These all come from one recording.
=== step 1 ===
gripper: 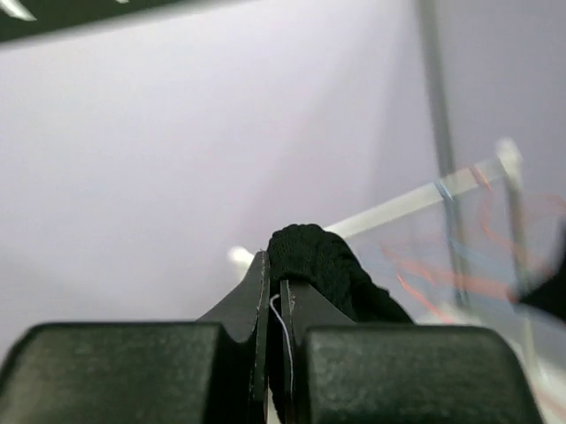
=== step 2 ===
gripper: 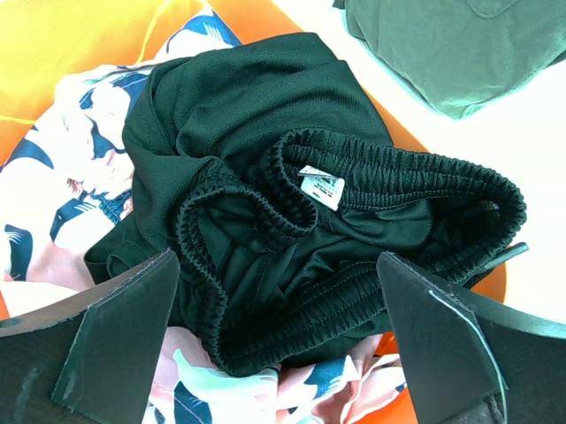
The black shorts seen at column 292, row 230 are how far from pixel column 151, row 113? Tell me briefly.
Just about 12.4 centimetres.

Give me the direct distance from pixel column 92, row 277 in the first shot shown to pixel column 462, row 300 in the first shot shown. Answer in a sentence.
The distance is about 102.0 centimetres.

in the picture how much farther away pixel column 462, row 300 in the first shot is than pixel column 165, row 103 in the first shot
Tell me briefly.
About 41.8 centimetres.

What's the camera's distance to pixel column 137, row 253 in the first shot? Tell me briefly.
Maybe 70.7 centimetres.

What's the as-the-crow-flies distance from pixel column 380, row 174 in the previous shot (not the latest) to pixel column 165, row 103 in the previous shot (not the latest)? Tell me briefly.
Roughly 52.6 centimetres in a straight line.

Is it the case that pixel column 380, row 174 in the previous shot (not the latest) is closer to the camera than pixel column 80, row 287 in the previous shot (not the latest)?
no

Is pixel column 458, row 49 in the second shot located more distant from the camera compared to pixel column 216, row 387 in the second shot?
yes

